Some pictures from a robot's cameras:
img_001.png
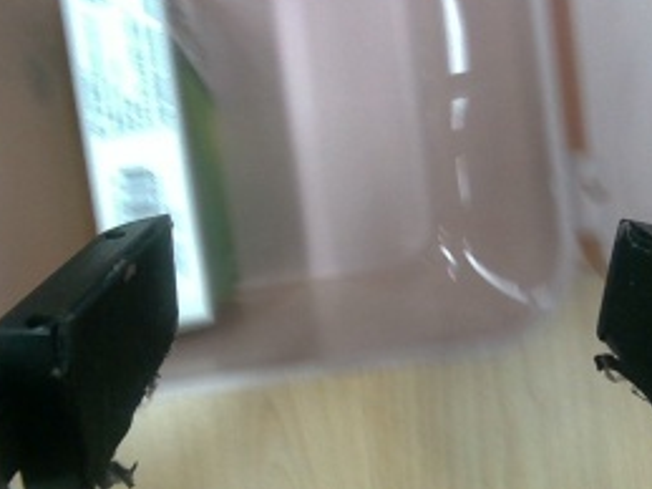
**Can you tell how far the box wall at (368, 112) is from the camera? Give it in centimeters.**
25.7 centimeters

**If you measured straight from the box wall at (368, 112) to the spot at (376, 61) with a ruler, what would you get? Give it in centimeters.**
2.4 centimeters

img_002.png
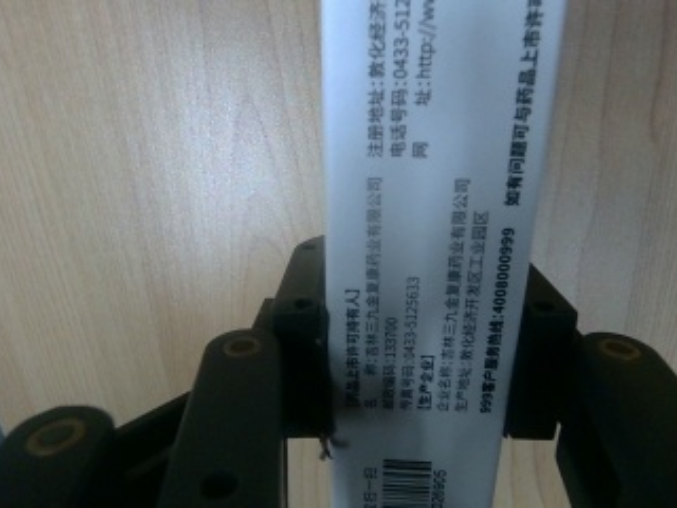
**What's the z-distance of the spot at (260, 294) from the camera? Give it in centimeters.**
17.2 centimeters

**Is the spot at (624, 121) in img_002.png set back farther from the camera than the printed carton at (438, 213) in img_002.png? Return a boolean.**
true

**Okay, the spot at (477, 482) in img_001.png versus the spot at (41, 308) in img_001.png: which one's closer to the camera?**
the spot at (41, 308) in img_001.png

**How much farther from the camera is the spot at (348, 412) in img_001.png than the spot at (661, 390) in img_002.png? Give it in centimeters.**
20.9 centimeters

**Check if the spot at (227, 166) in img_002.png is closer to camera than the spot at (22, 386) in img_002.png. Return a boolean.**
true

